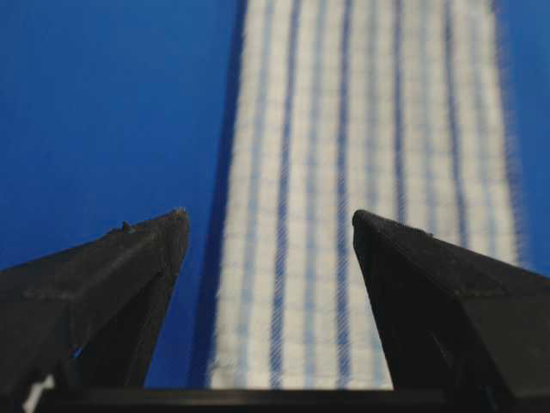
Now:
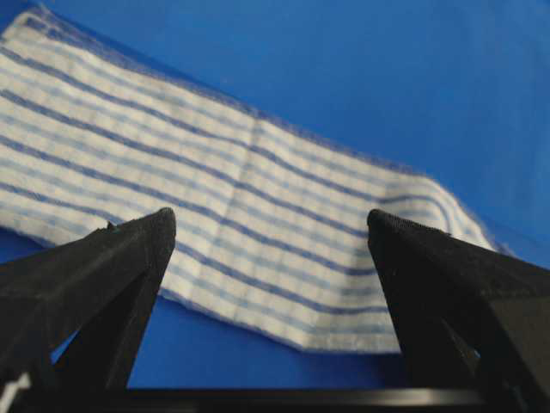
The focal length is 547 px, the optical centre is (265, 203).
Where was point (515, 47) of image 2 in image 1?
out of view
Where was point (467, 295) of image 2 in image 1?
on the gripper
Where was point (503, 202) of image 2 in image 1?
out of view
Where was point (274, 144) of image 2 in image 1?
out of view
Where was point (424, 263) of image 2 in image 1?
on the gripper
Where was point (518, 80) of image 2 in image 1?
out of view
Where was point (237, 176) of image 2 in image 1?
out of view
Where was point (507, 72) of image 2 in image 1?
out of view
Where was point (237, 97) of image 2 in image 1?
out of view
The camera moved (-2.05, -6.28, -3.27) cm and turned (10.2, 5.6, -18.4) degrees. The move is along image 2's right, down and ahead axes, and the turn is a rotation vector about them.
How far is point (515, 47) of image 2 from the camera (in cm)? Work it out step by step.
In image 1: out of view, so can't triangulate
Depth ≈ 46.6 cm
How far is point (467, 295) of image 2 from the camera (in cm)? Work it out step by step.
In image 1: it moves with the camera, so can't triangulate
Depth ≈ 9.7 cm
